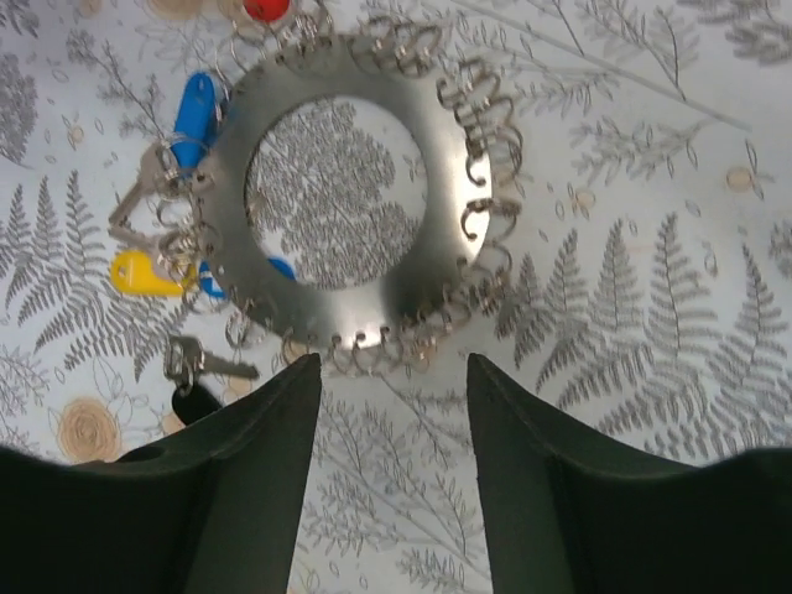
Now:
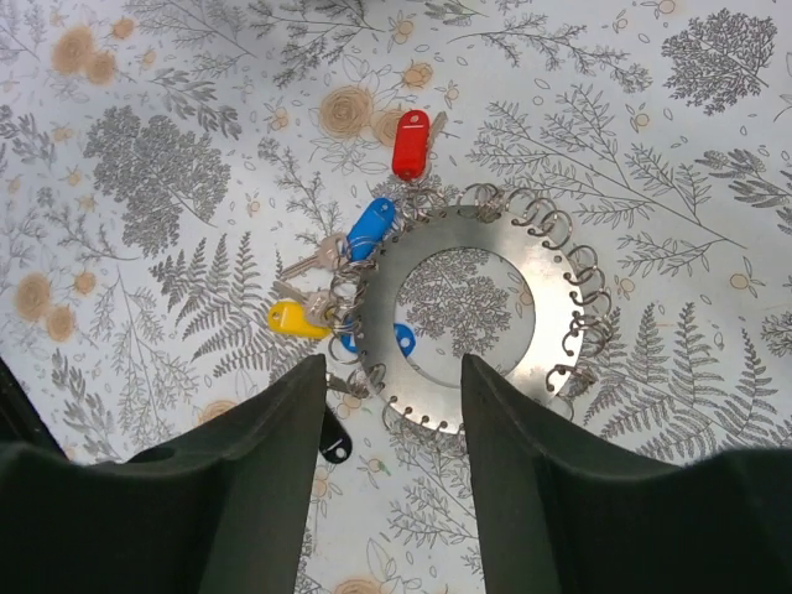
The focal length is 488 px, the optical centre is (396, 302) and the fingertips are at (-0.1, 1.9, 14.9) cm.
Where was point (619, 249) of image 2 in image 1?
[573, 147]
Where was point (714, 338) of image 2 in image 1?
[705, 261]
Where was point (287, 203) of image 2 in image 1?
[119, 125]
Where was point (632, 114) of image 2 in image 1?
out of view
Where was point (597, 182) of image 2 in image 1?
[537, 50]
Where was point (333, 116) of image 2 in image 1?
out of view
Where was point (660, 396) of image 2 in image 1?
[633, 346]
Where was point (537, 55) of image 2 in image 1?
out of view
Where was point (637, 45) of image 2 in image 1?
out of view
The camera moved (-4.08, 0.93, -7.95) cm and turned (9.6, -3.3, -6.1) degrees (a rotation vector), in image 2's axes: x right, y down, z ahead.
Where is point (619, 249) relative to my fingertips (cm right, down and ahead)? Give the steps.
Match in image 1: (573, 147)
Lens distortion: small
Without the rotation = (573, 147) rotated by (-9.6, 3.3, 6.1) degrees = (610, 251)
Parallax in x = 610 - 619 = -9 px, too small to triangulate
Depth by eye ≈ 27.9 cm
Right of the camera = (x - centre x) * depth / focal length = (619 - 396) * 27.9 / 488 = 12.7 cm
Down from the camera = (y - centre y) * depth / focal length = (249 - 302) * 27.9 / 488 = -3.0 cm
From the fingertips = (right, down, depth) - fingertips = (12.7, -3.0, 27.9) - (-0.1, 1.9, 14.9) = (12.8, -4.9, 13.0) cm
Would the fingertips close on that exact spot? no
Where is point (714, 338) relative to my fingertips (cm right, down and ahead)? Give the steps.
Match in image 1: (705, 261)
Lens distortion: small
Without the rotation = (705, 261) rotated by (-9.6, 3.3, 6.1) degrees = (746, 379)
Parallax in y = 379 - 338 = 41 px
Pixels from centre = 379 - 302 = 77 px
Depth = (focal length * move down - pixels from centre * move ahead) / parallax = (488 * 0.93 - 77 * (-7.95)) / 41 = (453.84 - (-612.15)) / 41 = 1065.99 / 41 = 26.0 cm
Right of the camera ≈ 17.1 cm
Down from the camera ≈ 2.0 cm
From the fingertips = (right, down, depth) - fingertips = (17.1, 2.0, 26.0) - (-0.1, 1.9, 14.9) = (17.2, 0.1, 11.1) cm
Would the fingertips close on that exact spot? no
